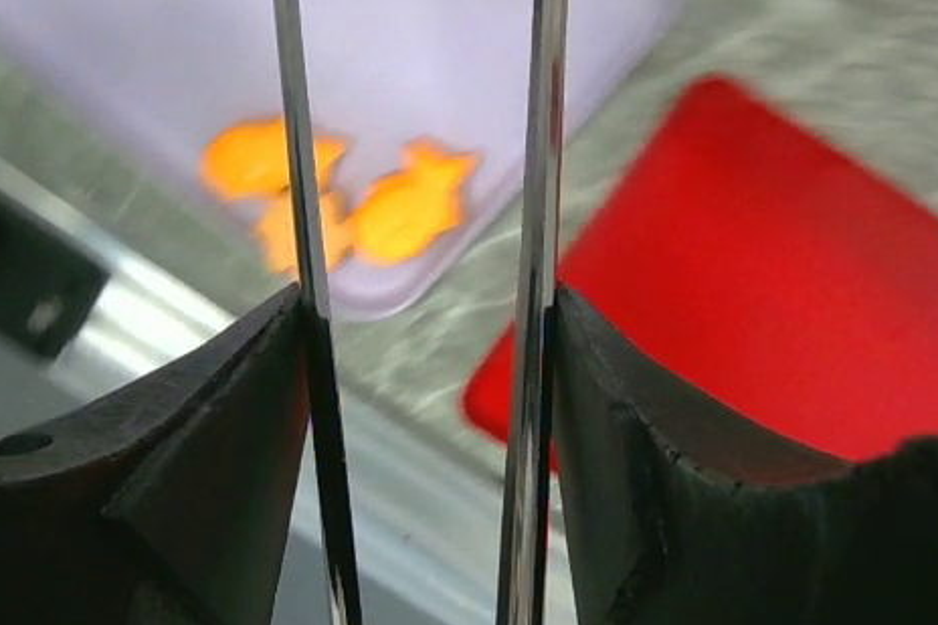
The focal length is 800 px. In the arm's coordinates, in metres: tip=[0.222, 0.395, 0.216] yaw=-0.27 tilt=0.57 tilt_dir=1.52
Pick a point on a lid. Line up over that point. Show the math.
Lid: pixel (807, 272)
Where the gripper would land: (516, 102)
Offset right in the image ≈ 0.128 m
Offset up in the image ≈ -0.072 m
Image right, in the arm's axes = (cos(yaw), sin(yaw)) = (cos(-0.27), sin(-0.27)) = (0.964, -0.267)
Image up, in the arm's axes = (-sin(yaw), cos(yaw)) = (0.267, 0.964)
Move = offset right × image right + offset up × image up = 0.128 × (0.964, -0.267) + (-0.072) × (0.267, 0.964) = (0.104, -0.104) m
Target = tip + move = (0.222, 0.395) + (0.104, -0.104) = (0.326, 0.291) m
Length of the move = √(0.104² + (-0.104)²) = 0.147 m
Lined up already (within 0.02 m)? 0.147 ≥ 0.02, so no
